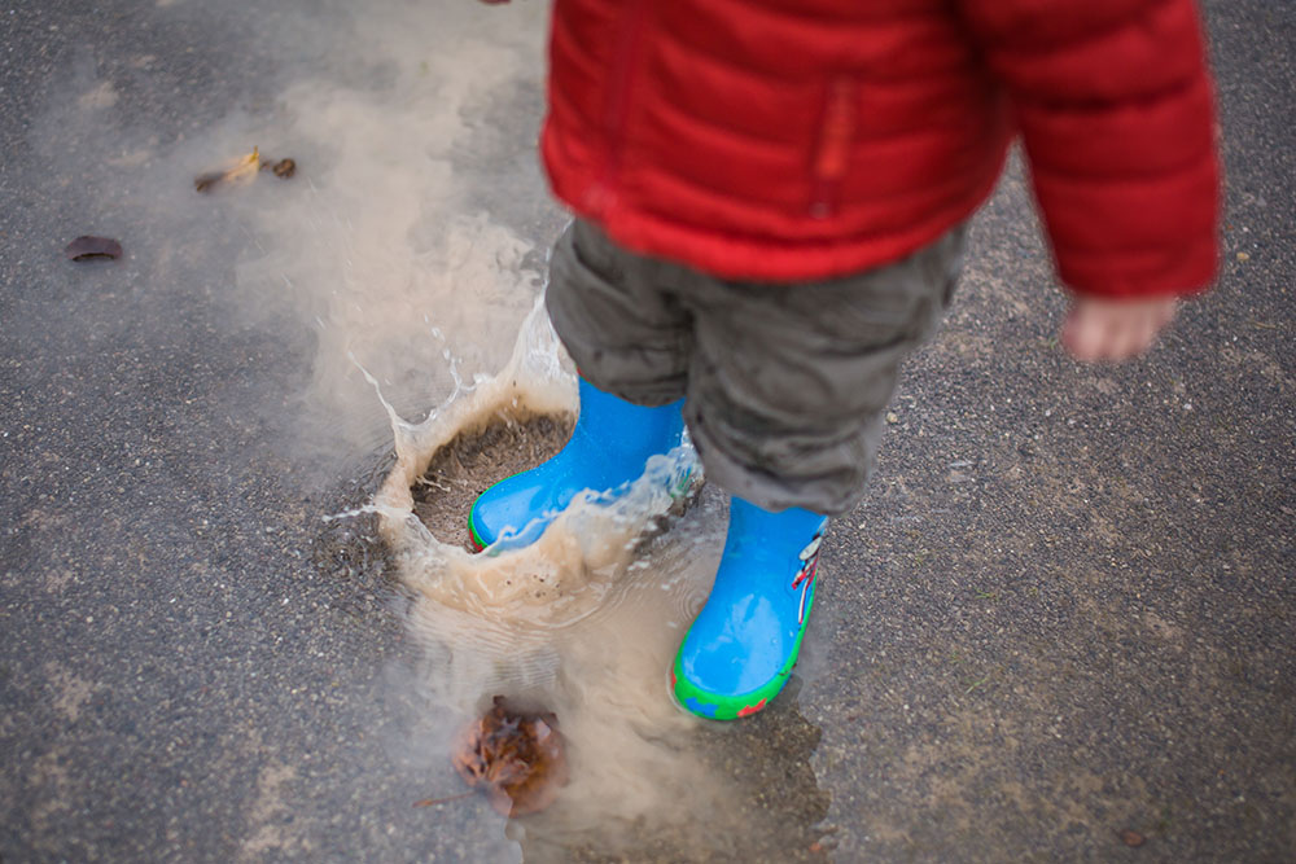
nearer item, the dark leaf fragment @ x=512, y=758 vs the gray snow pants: the gray snow pants
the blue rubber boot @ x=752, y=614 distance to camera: 109 cm
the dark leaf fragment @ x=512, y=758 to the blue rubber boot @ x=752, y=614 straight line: 21 cm
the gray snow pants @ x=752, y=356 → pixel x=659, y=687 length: 34 cm
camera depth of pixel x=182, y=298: 133 cm
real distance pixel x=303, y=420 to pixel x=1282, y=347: 92 cm
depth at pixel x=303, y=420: 125 cm
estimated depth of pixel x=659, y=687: 111 cm
